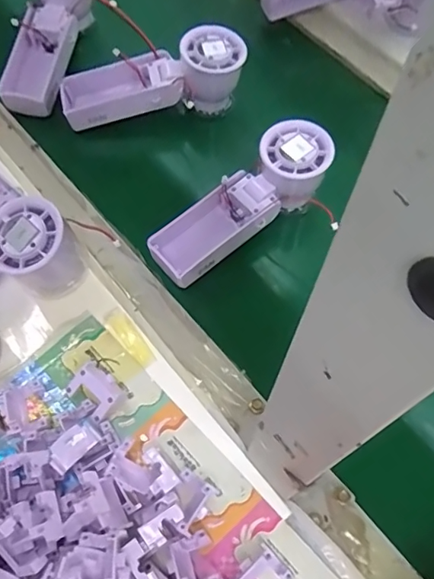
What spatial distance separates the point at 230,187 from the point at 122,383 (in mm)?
185

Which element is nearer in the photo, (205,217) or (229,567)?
(229,567)

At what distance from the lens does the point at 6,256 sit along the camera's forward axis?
345mm

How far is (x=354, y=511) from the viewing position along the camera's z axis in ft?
1.06

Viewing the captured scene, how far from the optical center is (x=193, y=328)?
391 millimetres

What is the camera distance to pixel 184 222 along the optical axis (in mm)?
423

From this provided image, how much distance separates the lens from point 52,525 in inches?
10.61

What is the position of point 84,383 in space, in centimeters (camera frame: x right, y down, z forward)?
(-9.2, 6.5, 33.6)

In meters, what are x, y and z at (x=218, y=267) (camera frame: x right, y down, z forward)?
(0.000, -0.016, 0.418)

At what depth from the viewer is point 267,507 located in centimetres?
31.3

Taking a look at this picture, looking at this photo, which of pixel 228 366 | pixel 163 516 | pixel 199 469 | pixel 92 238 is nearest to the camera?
pixel 163 516

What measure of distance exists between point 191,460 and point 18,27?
1.409 feet

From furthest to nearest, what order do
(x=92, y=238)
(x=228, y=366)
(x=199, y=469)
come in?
(x=92, y=238), (x=228, y=366), (x=199, y=469)

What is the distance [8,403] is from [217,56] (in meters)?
0.34

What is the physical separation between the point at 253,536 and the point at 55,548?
12.5 cm

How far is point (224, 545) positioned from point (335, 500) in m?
0.08

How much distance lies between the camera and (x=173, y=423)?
13.27 inches

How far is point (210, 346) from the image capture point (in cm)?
38.1

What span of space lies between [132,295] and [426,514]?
273 millimetres

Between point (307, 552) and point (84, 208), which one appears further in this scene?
point (84, 208)

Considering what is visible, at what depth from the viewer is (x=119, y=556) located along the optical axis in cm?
26.7

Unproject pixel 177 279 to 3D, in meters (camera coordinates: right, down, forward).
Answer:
(-0.032, -0.006, 0.393)

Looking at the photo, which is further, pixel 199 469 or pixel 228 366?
pixel 228 366
